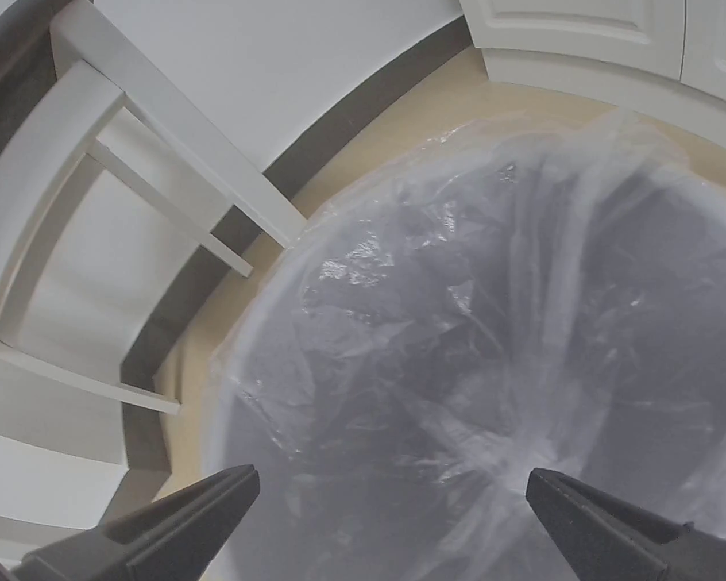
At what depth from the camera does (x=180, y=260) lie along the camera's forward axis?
0.60 metres

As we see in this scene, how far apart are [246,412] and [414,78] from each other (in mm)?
858

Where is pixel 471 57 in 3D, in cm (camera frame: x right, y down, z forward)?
(27.9, -64.5, 67.2)

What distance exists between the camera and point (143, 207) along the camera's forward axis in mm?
509

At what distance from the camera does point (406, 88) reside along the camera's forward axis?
0.70 metres

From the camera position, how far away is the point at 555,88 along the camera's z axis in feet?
1.50

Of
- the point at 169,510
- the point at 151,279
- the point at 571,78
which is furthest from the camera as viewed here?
the point at 151,279

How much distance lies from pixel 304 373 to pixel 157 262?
608 mm

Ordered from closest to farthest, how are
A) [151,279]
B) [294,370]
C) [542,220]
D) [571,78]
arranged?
[542,220] < [294,370] < [571,78] < [151,279]

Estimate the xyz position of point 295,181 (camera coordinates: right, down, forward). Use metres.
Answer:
(-0.157, -0.252, 0.672)

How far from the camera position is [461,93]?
1.945ft

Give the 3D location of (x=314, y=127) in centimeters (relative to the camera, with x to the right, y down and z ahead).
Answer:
(-11.3, -36.9, 63.4)

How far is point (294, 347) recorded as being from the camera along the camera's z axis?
0.13 m

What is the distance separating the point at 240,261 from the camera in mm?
598

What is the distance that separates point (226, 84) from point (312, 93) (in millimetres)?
186

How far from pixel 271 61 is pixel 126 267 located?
1.654 feet

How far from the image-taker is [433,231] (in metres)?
0.13

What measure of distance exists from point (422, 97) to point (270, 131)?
1.206ft

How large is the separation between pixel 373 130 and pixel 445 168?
0.66 m

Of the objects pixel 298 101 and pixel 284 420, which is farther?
pixel 298 101

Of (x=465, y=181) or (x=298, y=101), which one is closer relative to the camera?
(x=465, y=181)

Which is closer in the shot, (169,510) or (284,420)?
(169,510)

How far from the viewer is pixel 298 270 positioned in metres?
0.13
